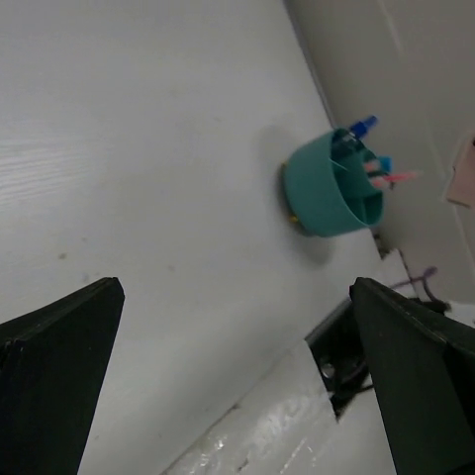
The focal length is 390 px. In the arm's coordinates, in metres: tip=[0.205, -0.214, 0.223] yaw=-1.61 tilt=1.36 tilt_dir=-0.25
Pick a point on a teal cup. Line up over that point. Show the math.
Teal cup: pixel (333, 200)
Where the gripper would land: (44, 341)
Offset right in the picture: about 0.295 m
Offset up in the picture: about 0.201 m
Picture right, in the arm's axes = (cos(yaw), sin(yaw)) = (cos(-1.61), sin(-1.61)) = (-0.039, -0.999)
Picture up, in the arm's axes = (-sin(yaw), cos(yaw)) = (0.999, -0.039)
Move = offset right * picture right + offset up * picture up = 0.295 * (-0.039, -0.999) + 0.201 * (0.999, -0.039) = (0.189, -0.303) m
Target = tip + move = (0.205, -0.214) + (0.189, -0.303) = (0.394, -0.517) m
Distance to move = sqrt(0.189^2 + (-0.303)^2) = 0.357 m
Lined up already (within 0.02 m)? 0.357 >= 0.02, so no
